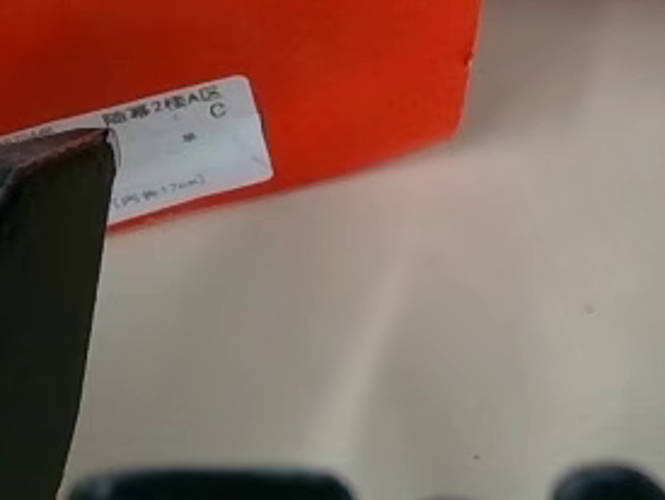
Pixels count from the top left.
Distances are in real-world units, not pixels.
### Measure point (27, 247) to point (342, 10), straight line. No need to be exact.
10 cm

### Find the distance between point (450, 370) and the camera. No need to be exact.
17 cm

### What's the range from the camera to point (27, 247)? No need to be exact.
7 cm

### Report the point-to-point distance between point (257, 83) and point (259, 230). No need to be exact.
3 cm

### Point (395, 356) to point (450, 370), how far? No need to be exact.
1 cm

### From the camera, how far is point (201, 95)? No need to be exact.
17 cm

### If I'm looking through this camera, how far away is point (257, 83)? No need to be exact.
17 cm

